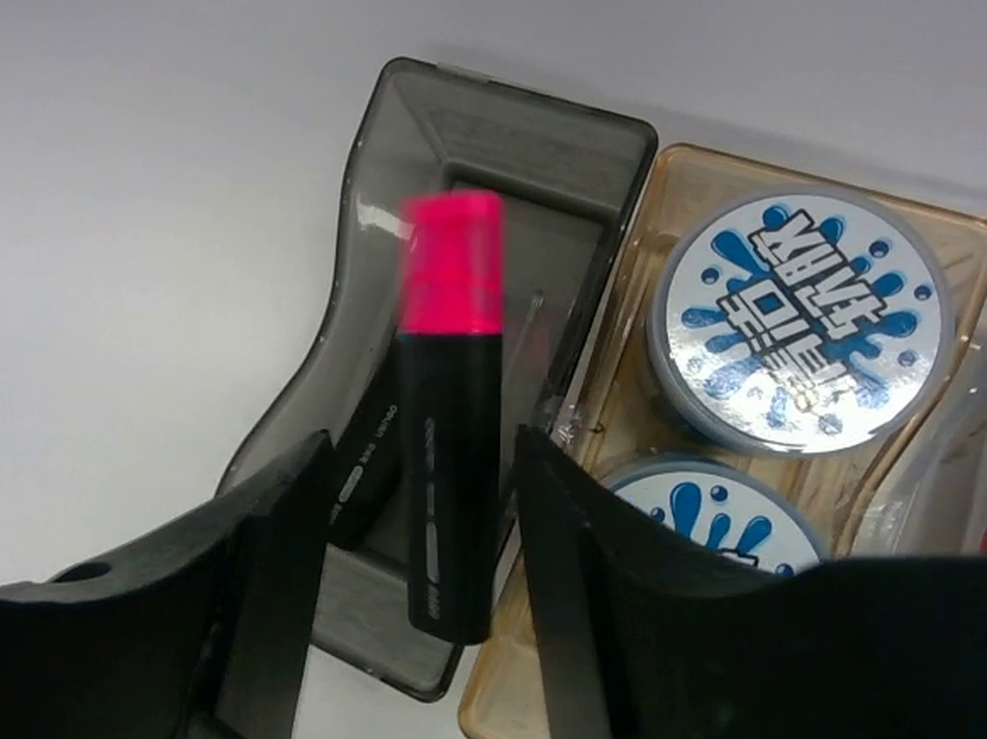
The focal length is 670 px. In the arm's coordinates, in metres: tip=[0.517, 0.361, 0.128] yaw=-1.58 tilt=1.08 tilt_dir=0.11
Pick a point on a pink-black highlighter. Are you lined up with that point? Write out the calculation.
Pink-black highlighter: at (453, 297)
Spot straight below the gripper: (424, 443)
Gap right in the picture: about 0.010 m
Gap up in the picture: about 0.029 m
Picture right, in the arm's axes = (cos(yaw), sin(yaw)) = (cos(-1.58), sin(-1.58)) = (-0.009, -1.000)
Picture up, in the arm's axes = (-sin(yaw), cos(yaw)) = (1.000, -0.009)
Move = gap right * picture right + gap up * picture up = 0.010 * (-0.009, -1.000) + 0.029 * (1.000, -0.009) = (0.029, -0.010) m
New position = tip + move = (0.517, 0.361) + (0.029, -0.010) = (0.546, 0.351) m
Length of the move = sqrt(0.029^2 + (-0.010)^2) = 0.031 m
Lined up (within 0.02 m)? 0.031 >= 0.02, so no
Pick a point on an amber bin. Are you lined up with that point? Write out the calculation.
Amber bin: at (631, 424)
Spot straight below the gripper: (424, 443)
Gap right in the picture: about 0.047 m
Gap up in the picture: about 0.006 m
Picture right, in the arm's axes = (cos(yaw), sin(yaw)) = (cos(-1.58), sin(-1.58)) = (-0.009, -1.000)
Picture up, in the arm's axes = (-sin(yaw), cos(yaw)) = (1.000, -0.009)
Move = gap right * picture right + gap up * picture up = 0.047 * (-0.009, -1.000) + 0.006 * (1.000, -0.009) = (0.006, -0.047) m
New position = tip + move = (0.517, 0.361) + (0.006, -0.047) = (0.523, 0.314) m
Length of the move = sqrt(0.006^2 + (-0.047)^2) = 0.047 m
Lined up (within 0.02 m)? 0.047 >= 0.02, so no
